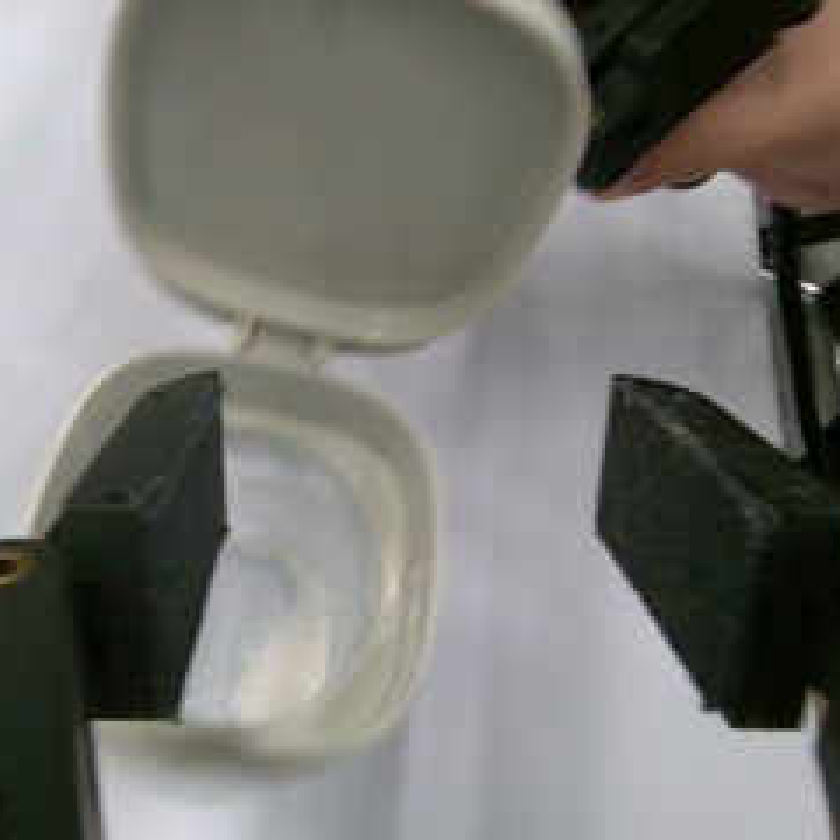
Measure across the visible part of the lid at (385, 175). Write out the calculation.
Actual size: about 7.8 cm
Opposite edges: (113, 175), (572, 175)
Size in pixels = 572 - 113 = 459 px
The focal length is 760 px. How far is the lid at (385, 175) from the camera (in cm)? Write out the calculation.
Distance from the camera = focal length * actual size / size in pixels = 760 * 7.8 / 459 = 12.9 cm
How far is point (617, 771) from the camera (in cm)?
23.4
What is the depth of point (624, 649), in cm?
25.3
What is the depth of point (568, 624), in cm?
25.3
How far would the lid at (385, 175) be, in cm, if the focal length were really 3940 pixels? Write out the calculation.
Distance from the camera = focal length * actual size / size in pixels = 3940 * 7.8 / 459 = 67.0 cm
